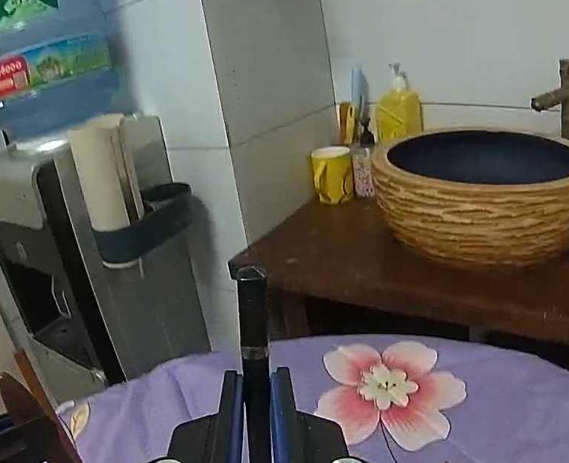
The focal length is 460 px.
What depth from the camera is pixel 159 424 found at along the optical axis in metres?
0.438

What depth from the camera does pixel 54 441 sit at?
0.157 m

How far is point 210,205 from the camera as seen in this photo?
87.0cm

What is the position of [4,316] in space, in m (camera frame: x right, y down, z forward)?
(-0.650, 0.189, 0.918)

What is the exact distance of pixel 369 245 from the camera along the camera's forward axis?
30.58 inches

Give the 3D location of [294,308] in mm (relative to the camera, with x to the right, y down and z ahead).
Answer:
(19, 134, 795)

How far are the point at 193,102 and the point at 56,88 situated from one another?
0.244 meters

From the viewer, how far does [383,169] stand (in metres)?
0.684

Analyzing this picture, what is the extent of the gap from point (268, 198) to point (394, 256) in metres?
0.284

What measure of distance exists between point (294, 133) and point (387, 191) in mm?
336

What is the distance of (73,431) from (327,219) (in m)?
0.615

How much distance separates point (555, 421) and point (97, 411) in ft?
1.601

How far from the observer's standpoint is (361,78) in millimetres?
1000

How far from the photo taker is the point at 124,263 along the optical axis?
28.23 inches

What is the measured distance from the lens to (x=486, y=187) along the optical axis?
21.96 inches

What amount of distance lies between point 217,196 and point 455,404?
22.70 inches

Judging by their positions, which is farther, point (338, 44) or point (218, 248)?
point (338, 44)

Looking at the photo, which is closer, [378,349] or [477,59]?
[378,349]

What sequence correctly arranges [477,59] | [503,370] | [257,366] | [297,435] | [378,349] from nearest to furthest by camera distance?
[297,435] → [257,366] → [503,370] → [378,349] → [477,59]

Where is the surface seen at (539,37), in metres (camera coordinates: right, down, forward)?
(0.517, -0.397, 0.770)

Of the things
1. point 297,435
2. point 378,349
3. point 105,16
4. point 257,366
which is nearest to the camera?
point 297,435

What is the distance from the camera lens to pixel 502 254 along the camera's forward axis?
1.915 feet
